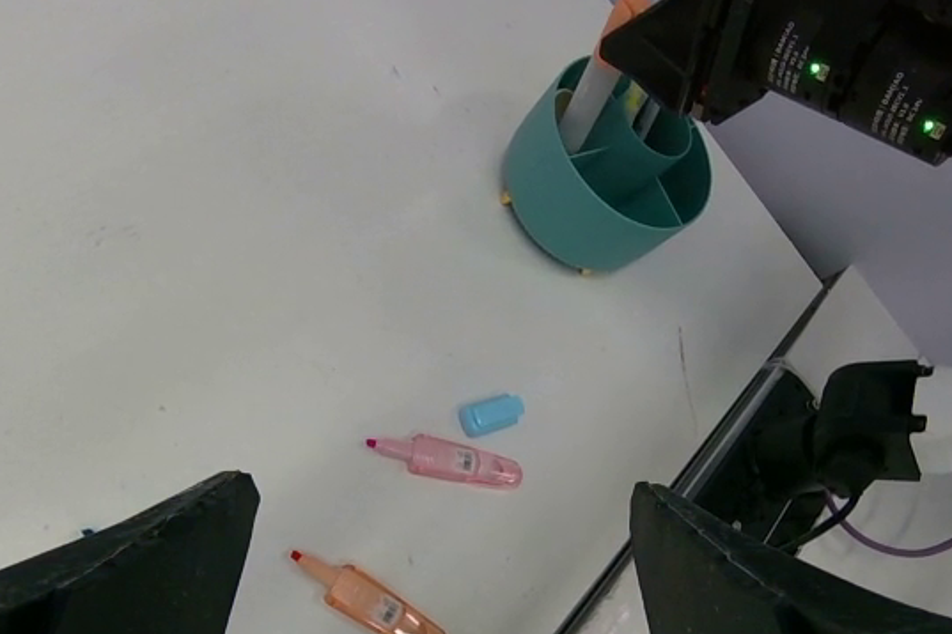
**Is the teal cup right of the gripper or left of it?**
right

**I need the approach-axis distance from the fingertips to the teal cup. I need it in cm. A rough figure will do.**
about 34 cm

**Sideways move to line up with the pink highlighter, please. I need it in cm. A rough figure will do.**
2 cm left

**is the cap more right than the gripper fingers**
yes

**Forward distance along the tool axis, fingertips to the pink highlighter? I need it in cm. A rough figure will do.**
about 19 cm

